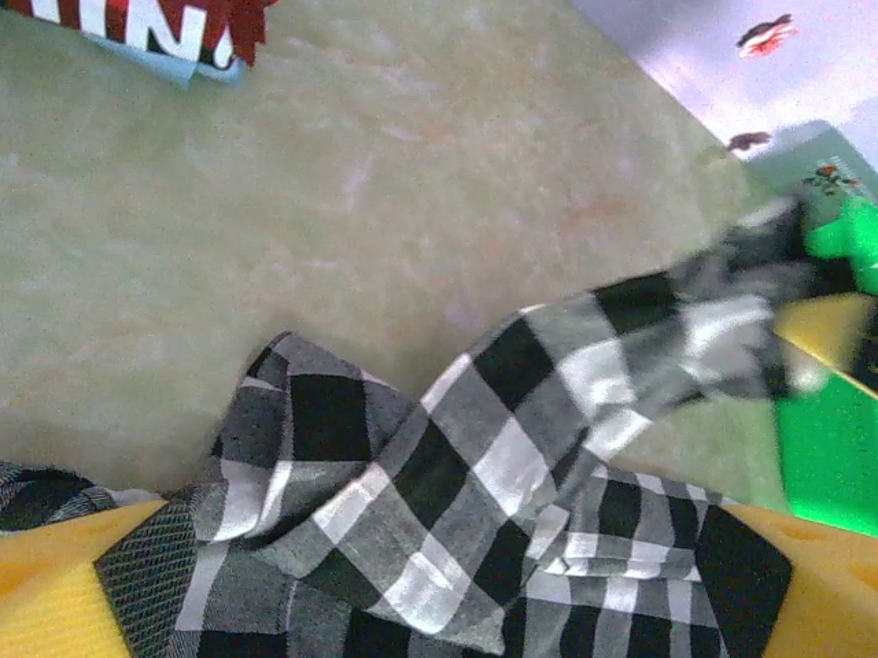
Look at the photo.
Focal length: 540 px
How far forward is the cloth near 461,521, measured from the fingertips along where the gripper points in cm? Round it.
around 13 cm
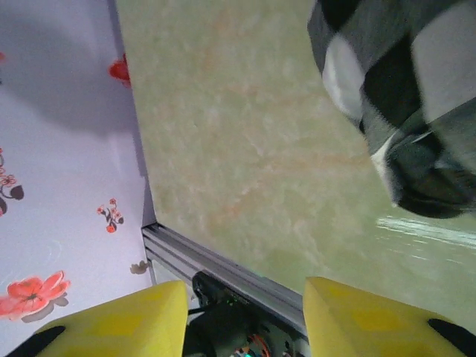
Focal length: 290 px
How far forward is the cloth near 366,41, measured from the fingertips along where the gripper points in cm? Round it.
around 11 cm
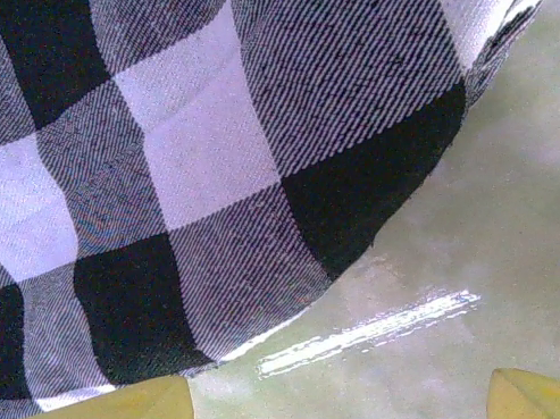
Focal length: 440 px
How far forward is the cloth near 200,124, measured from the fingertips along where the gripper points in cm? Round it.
around 3 cm
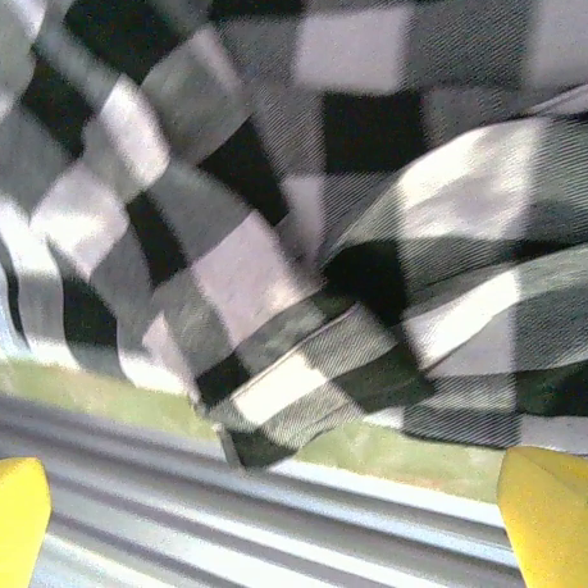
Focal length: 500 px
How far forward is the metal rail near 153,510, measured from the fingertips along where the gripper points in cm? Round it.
around 14 cm
